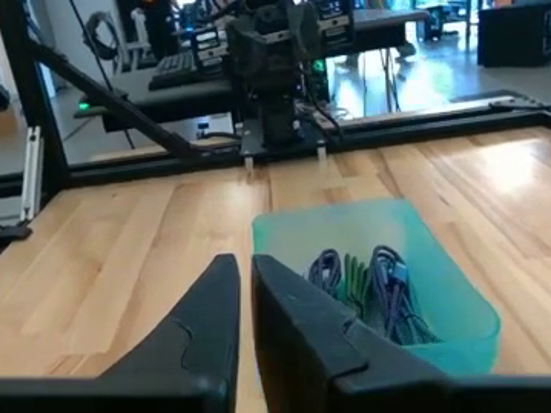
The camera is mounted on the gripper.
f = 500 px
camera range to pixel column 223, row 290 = 85 mm
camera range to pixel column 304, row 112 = 803 mm
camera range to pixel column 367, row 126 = 817 mm
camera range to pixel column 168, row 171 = 780 mm
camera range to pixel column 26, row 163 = 708 mm
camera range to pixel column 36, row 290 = 491 mm
